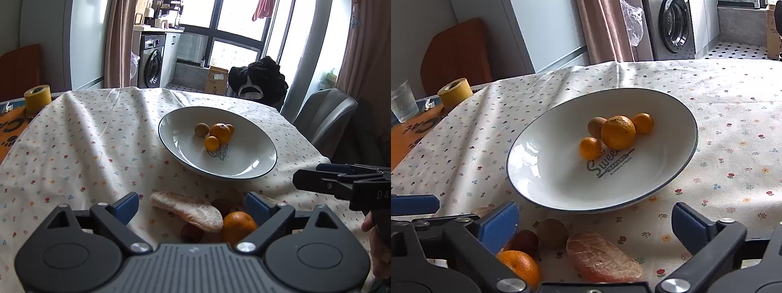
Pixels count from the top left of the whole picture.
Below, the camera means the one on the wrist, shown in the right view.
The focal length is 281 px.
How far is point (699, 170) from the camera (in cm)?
27.0
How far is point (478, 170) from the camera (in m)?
0.365
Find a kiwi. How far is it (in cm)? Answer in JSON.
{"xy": [552, 232], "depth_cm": 23.3}
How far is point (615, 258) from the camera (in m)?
0.202
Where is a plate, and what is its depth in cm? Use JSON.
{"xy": [548, 161], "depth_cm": 33.0}
